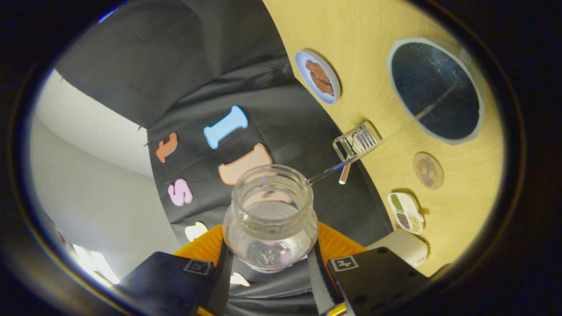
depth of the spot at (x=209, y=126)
Approximately 106.6 cm

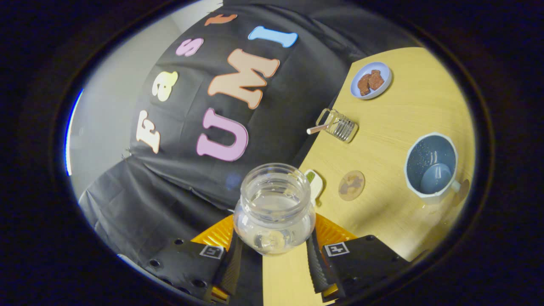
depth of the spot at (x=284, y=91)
Approximately 68.2 cm

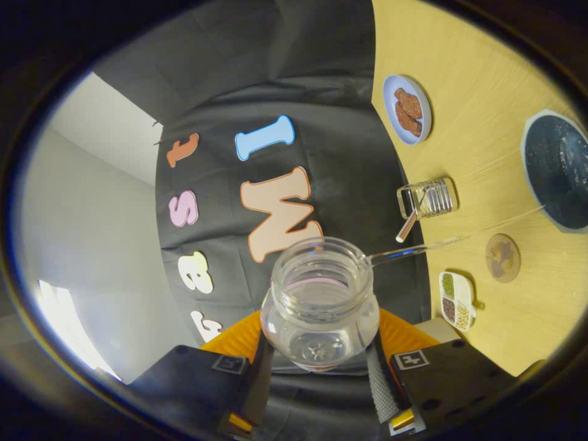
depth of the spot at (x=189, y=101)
Approximately 112.8 cm

